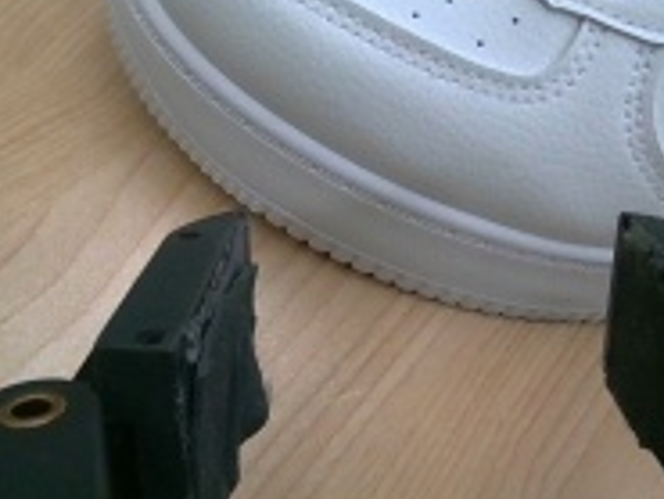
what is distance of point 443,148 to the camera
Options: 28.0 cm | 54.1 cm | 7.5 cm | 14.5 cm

14.5 cm

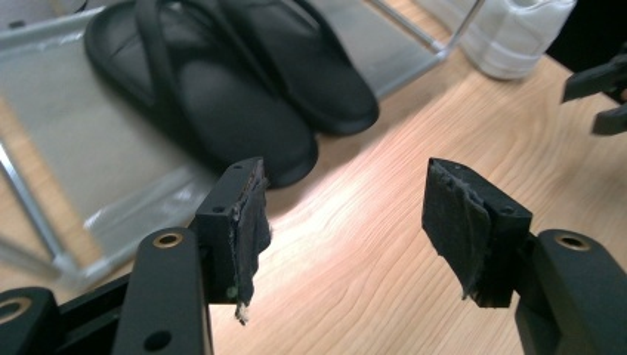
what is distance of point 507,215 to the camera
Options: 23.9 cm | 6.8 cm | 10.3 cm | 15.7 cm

6.8 cm

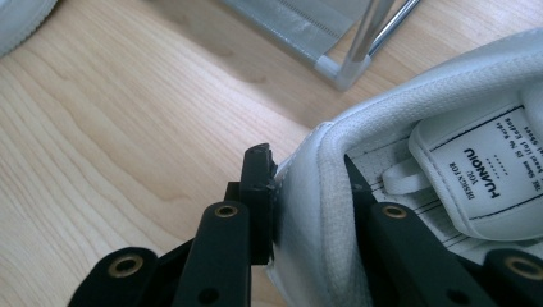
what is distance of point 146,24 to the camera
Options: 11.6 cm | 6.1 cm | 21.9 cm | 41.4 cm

21.9 cm

